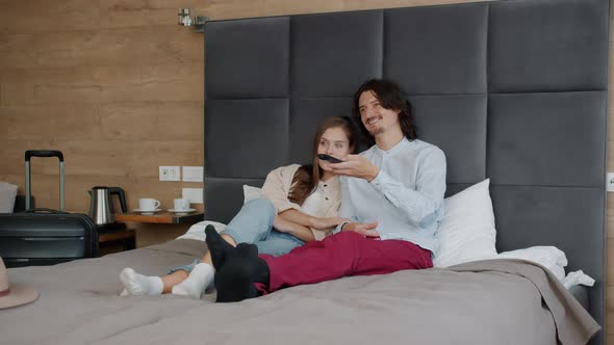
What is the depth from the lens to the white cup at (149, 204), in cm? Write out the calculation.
Opposite edges: (138, 205), (160, 205)
Physical size parallel to the image plane ~ 11.7 cm
Size in the image = 160 - 138 = 22 px
Focal length ~ 640 px
Depth = focal length * physical size / size in the image = 640 * 11.7 / 22 = 340.4 cm
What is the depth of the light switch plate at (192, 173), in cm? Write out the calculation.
Opposite edges: (182, 174), (203, 174)
Physical size parallel to the image plane ~ 12.2 cm
Size in the image = 203 - 182 = 21 px
Depth = focal length * physical size / size in the image = 640 * 12.2 / 21 = 371.8 cm
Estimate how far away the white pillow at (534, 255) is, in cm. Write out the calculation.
Opposite edges: (498, 253), (564, 278)
Physical size parallel to the image plane ~ 27.5 cm
Size in the image = sqrt((564 - 498)**2 + (278 - 253)**2) = 71 px
Depth = focal length * physical size / size in the image = 640 * 27.5 / 71 = 247.9 cm
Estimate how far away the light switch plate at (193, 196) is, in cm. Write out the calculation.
Opposite edges: (181, 195), (203, 195)
Physical size parallel to the image plane ~ 12.2 cm
Size in the image = 203 - 181 = 22 px
Depth = focal length * physical size / size in the image = 640 * 12.2 / 22 = 354.9 cm
